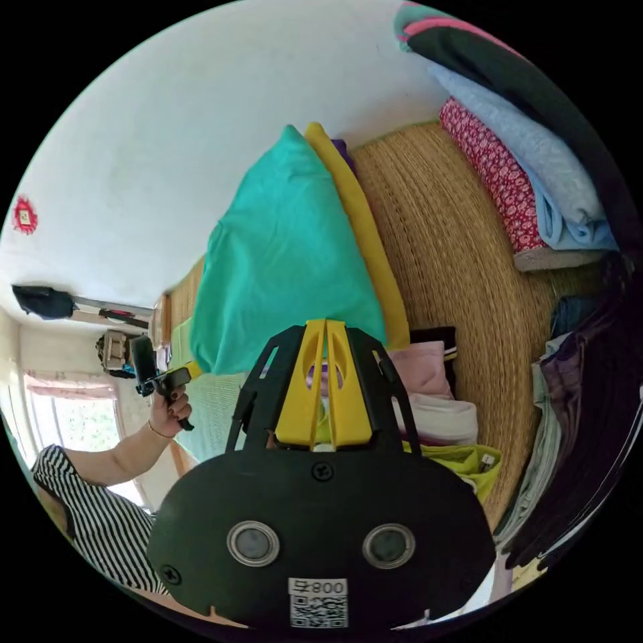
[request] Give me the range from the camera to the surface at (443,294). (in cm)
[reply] 26.6cm
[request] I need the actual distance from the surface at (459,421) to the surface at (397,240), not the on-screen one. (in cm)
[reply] 29.8cm
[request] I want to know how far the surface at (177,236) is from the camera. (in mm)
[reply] 692mm
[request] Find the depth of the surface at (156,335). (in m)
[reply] 1.230m
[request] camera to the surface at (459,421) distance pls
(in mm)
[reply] 151mm
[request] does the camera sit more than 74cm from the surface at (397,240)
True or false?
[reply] false
